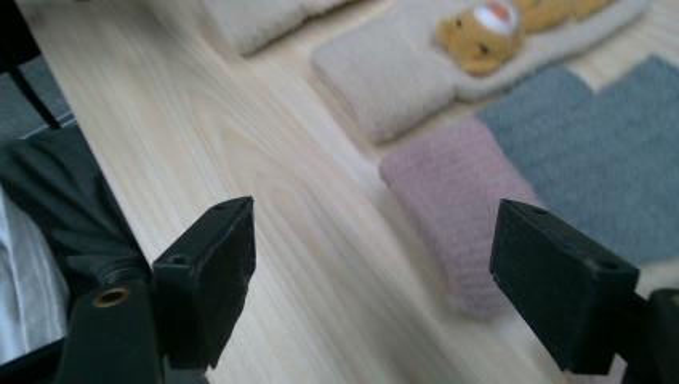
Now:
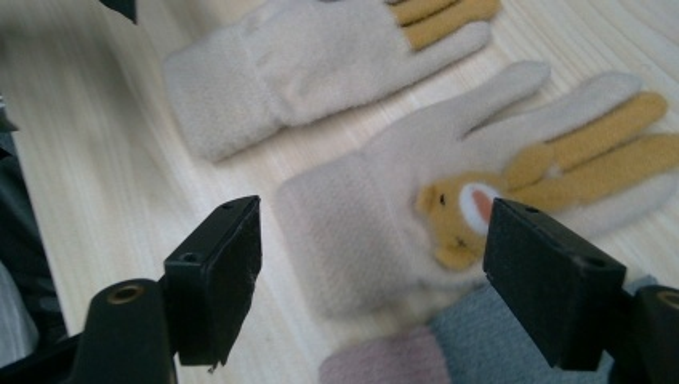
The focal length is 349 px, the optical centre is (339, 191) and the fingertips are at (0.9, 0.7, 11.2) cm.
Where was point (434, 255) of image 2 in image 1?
[463, 69]
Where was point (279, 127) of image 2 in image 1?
[303, 15]
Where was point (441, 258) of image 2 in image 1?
[472, 69]
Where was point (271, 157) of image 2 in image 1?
[298, 46]
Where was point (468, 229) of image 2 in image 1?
[487, 32]
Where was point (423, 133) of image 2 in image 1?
out of view
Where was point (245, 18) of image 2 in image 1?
out of view
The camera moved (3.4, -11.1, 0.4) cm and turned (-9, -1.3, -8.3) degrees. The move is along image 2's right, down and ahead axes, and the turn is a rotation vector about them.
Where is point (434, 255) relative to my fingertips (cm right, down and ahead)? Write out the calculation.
Same point in image 1: (463, 69)
Lens distortion: small
With the camera's turn undone = (463, 69) rotated by (9, 1.3, 8.3) degrees = (503, 24)
Disparity in y = 24 − 255 = -231 px
Pixels from centre = 24 − 191 = -167 px
Depth = (focal length × move down − pixels from centre × move ahead) / disparity = (349 × (-11.1) − (-167) × 0.4) / (-231) = (-3873.9 − (-66.8)) / (-231) = -3807.1 / (-231) = 16.5 cm
Right of the camera = (x − centre x) × depth / focal length = (434 − 339) × 16.5 / 349 = 4.5 cm
Down from the camera = (y − centre y) × depth / focal length = (255 − 191) × 16.5 / 349 = 3.0 cm
Offset = (right, down, depth) − fingertips = (4.5, 3.0, 16.5) − (0.9, 0.7, 11.2) = (3.6, 2.3, 5.3) cm
Between the fingers? no
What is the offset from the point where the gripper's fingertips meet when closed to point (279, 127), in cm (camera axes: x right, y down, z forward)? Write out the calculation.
Same point in image 1: (303, 15)
Lens distortion: small
With the camera's turn undone = (303, 15) rotated by (9, 1.3, 8.3) degrees = (340, -63)
Disparity in y = -63 − 127 = -190 px
Pixels from centre = -63 − 191 = -254 px
Depth = (focal length × move down − pixels from centre × move ahead) / disparity = (349 × (-11.1) − (-254) × 0.4) / (-190) = (-3873.9 − (-101.6)) / (-190) = -3772.3 / (-190) = 19.9 cm
Right of the camera = (x − centre x) × depth / focal length = (279 − 339) × 19.9 / 349 = -3.4 cm
Down from the camera = (y − centre y) × depth / focal length = (127 − 191) × 19.9 / 349 = -3.6 cm
Offset = (right, down, depth) − fingertips = (-3.4, -3.6, 19.9) − (0.9, 0.7, 11.2) = (-4.3, -4.3, 8.7) cm
Between the fingers? no
